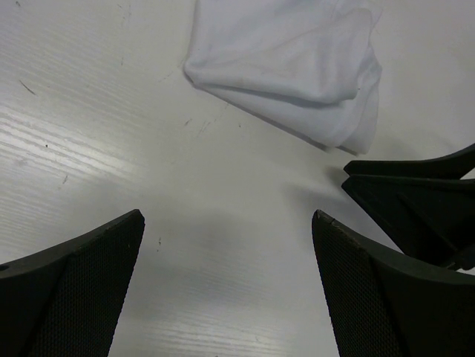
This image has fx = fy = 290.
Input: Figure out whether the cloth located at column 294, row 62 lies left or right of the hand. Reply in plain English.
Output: Pretty sure it's right.
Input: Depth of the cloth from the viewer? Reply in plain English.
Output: 0.25 m, roughly.
